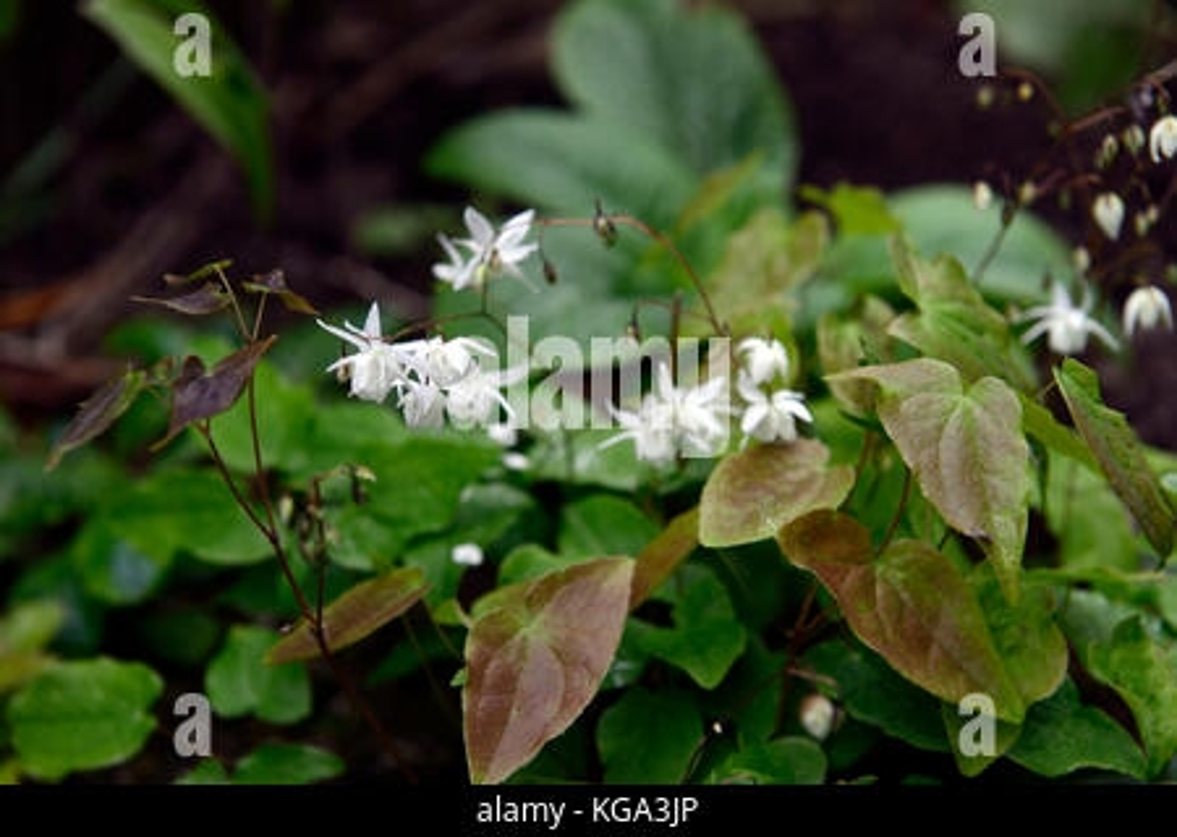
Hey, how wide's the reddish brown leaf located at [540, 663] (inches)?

About 1.1 inches.

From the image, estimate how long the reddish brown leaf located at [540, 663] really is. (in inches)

About 2.0 inches.

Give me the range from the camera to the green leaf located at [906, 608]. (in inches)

About 13.0 inches.

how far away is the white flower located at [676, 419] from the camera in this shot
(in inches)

About 13.6 inches.

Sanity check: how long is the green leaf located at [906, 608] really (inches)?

About 2.2 inches.

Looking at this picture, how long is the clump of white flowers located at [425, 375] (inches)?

About 1.5 inches.

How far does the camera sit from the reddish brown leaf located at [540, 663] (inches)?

About 12.9 inches.

